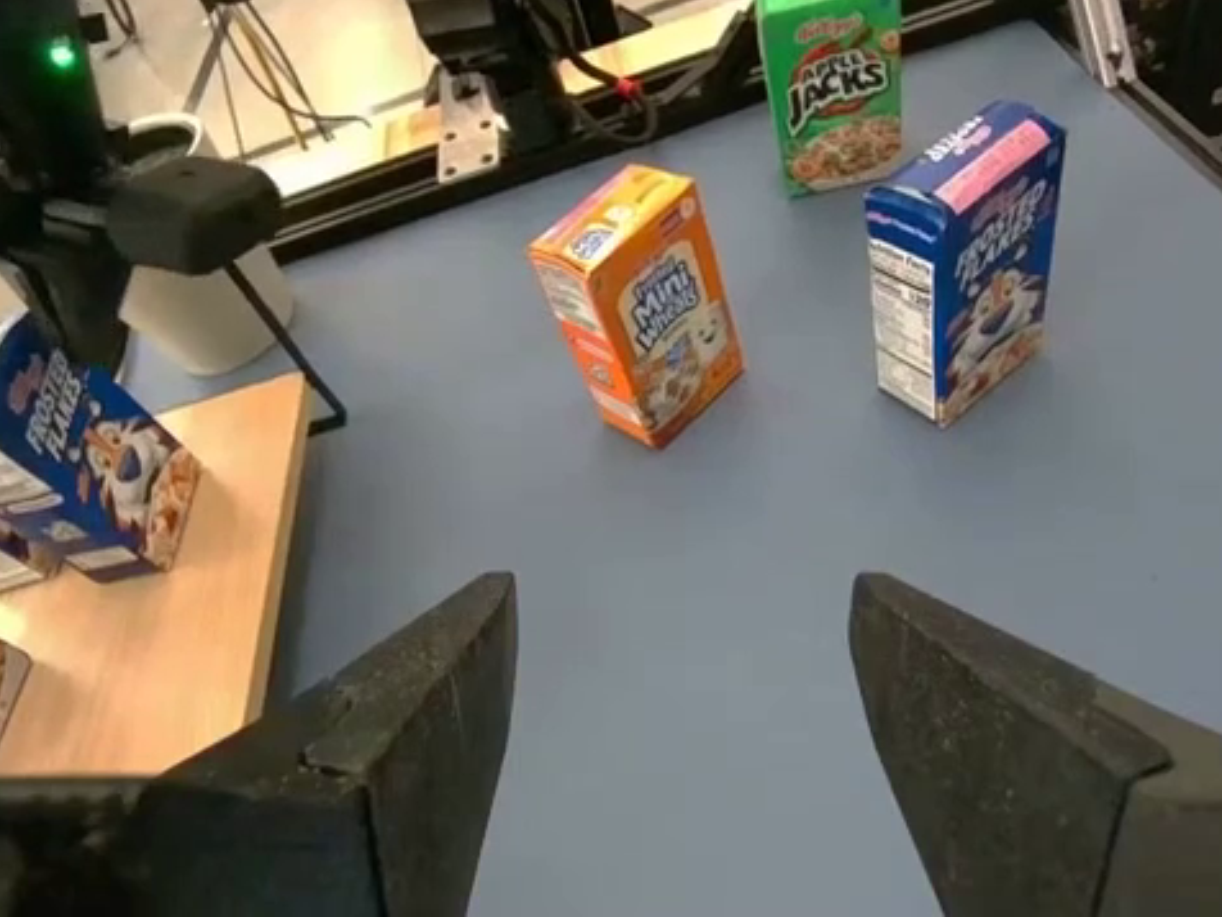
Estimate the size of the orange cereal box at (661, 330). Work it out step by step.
Physical span: about 12.6 cm
Edges: (597, 190), (699, 412)
Apparent span = sqrt((699 - 597)^2 + (412 - 190)^2) = 244 px
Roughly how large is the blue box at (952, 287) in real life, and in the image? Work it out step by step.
Physical span: about 13.3 cm
Edges: (937, 422), (971, 118)
Apparent span = sqrt((971 - 937)^2 + (422 - 118)^2) = 306 px
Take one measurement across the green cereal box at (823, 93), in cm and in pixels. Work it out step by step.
Physical span: about 7.5 cm
Edges: (768, 93), (899, 93)
Apparent span = 899 - 768 = 131 px
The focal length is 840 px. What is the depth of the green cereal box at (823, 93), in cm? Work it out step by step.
Depth = focal length * physical span / apparent span = 840 * 7.5 / 131 = 48.1 cm
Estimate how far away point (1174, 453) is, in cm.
35.9
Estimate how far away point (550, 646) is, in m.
0.384
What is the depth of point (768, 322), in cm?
47.1
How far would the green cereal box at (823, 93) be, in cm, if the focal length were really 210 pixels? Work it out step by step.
Depth = focal length * physical span / apparent span = 210 * 7.5 / 131 = 12.0 cm
